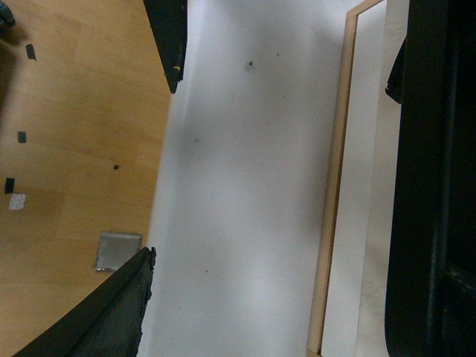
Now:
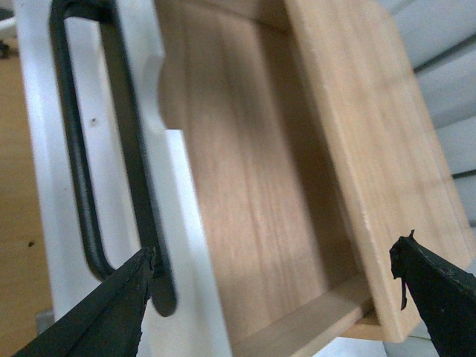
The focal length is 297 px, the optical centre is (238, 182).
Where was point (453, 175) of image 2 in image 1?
out of view
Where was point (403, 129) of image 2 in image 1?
out of view
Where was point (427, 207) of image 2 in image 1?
out of view
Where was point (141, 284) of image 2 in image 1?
on the gripper
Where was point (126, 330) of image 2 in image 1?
on the gripper
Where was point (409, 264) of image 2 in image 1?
on the gripper
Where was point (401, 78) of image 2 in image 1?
out of view
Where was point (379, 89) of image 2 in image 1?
out of view
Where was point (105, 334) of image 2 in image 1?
on the gripper
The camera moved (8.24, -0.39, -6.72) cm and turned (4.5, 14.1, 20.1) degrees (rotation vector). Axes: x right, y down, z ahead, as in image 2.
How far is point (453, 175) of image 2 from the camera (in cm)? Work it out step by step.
In image 1: out of view, so can't triangulate
Depth by eye ≈ 40.6 cm
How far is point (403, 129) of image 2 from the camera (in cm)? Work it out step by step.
In image 1: out of view, so can't triangulate
Depth by eye ≈ 30.8 cm
